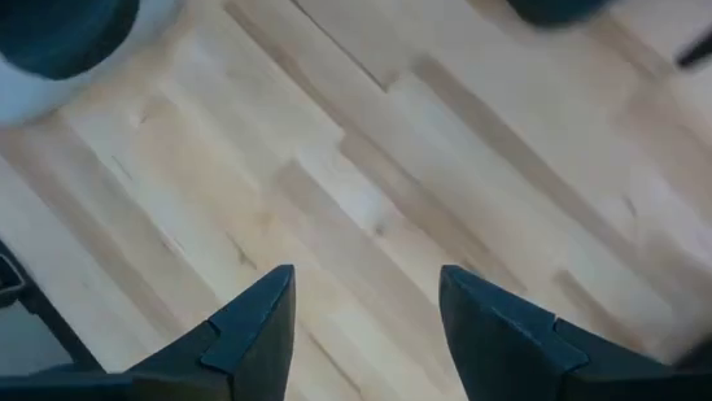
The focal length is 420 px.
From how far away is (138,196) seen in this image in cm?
37.3

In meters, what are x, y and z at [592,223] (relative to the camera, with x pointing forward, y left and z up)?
(0.304, -0.167, -0.017)

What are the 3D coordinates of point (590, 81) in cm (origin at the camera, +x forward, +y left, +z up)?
(30.2, -16.4, 8.3)

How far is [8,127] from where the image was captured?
399mm

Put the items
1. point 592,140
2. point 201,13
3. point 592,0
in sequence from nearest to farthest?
point 592,0 < point 592,140 < point 201,13

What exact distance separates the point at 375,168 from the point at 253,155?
0.10 meters

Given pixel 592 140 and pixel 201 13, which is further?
pixel 201 13

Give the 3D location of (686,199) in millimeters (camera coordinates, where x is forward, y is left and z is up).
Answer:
(292, -224, 1)

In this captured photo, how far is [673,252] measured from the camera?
0.29 metres

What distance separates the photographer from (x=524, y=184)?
31.2 cm

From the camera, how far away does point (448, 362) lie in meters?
0.33

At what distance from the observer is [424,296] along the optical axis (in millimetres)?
327

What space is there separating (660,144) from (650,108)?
26mm

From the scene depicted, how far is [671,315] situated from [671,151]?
0.11 m

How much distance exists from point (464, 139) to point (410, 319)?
144mm

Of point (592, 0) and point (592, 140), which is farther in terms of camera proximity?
point (592, 140)

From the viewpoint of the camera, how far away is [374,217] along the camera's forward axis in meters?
0.33

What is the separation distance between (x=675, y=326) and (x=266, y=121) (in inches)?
13.21

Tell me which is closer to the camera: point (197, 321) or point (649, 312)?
point (649, 312)

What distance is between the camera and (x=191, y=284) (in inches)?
14.35

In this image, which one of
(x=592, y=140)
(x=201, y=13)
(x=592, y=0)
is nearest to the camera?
(x=592, y=0)

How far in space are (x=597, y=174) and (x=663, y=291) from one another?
3.61 inches

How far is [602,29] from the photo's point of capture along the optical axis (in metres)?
0.30
